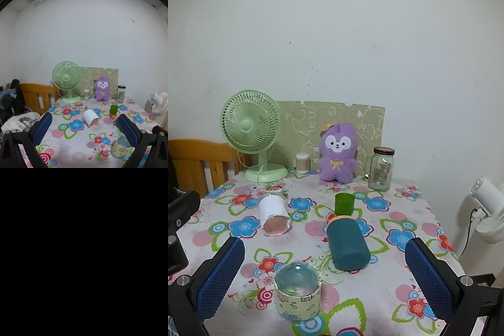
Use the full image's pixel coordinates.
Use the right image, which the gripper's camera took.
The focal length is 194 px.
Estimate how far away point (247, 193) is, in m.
0.594
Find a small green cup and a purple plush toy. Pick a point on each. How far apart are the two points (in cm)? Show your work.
Small green cup: pixel (344, 203), depth ≈ 48.7 cm
Purple plush toy: pixel (337, 154), depth ≈ 68.1 cm
Difference across the image ≈ 15.3 cm
Depth difference = 68.1 - 48.7 = 19.4 cm
Distance = sqrt(difference across the image^2 + depth difference^2) = sqrt(15.3^2 + 19.4^2) = 24.7 cm
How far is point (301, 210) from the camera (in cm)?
51.5
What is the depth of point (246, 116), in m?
0.557
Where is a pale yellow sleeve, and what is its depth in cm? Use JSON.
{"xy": [296, 293], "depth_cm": 20.4}
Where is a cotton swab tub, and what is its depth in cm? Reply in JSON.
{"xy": [303, 161], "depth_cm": 76.7}
